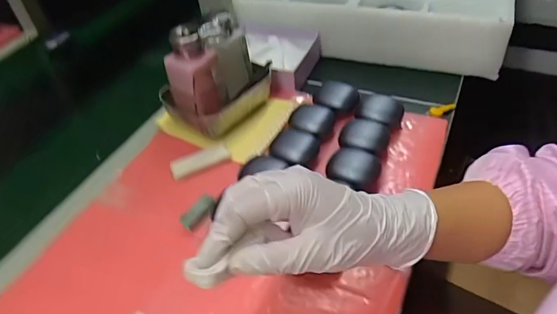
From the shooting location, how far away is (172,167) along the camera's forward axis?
19.29 inches

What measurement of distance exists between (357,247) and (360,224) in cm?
1.5

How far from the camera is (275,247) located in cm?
26.4

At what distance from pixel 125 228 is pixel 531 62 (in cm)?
127.1

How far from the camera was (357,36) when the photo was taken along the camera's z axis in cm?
62.0

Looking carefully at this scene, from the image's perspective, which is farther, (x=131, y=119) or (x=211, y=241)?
(x=131, y=119)

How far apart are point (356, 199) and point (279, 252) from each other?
0.203 ft

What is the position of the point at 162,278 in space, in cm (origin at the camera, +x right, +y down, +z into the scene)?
(-11.1, 11.7, 40.3)

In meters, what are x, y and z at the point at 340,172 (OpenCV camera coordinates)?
(0.066, 0.017, 0.442)

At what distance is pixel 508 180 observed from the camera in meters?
0.33

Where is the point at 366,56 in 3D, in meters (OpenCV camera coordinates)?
(0.135, -0.154, 0.638)

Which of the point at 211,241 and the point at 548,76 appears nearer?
the point at 211,241

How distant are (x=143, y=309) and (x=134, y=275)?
0.04m

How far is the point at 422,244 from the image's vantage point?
0.961 ft

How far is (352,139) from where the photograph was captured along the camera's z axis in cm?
48.1

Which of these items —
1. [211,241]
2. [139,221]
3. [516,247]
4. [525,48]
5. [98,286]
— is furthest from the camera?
[525,48]

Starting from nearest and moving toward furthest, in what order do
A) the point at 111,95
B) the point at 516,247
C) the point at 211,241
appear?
1. the point at 211,241
2. the point at 516,247
3. the point at 111,95

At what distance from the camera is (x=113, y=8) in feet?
3.11

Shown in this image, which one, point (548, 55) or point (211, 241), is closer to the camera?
point (211, 241)

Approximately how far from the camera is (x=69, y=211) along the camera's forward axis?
0.48 meters

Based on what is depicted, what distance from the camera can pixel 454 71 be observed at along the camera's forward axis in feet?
1.96

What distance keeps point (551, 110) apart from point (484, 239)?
1.20m

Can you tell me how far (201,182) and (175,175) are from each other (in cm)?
3.4
